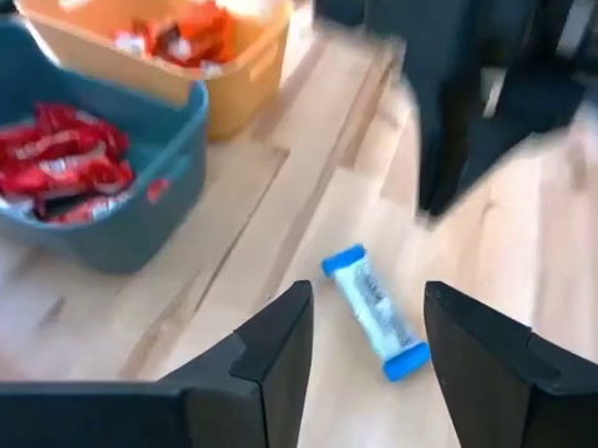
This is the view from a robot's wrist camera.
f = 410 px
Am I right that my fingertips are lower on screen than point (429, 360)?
no
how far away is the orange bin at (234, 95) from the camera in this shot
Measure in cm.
31.3 centimetres
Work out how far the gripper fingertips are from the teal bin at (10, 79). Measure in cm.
37.1 centimetres
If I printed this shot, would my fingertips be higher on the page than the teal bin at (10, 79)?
no
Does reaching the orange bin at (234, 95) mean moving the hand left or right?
left
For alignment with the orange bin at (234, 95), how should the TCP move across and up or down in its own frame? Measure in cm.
left: 8.8 centimetres; up: 4.6 centimetres
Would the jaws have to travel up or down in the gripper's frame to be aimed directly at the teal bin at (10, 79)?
up
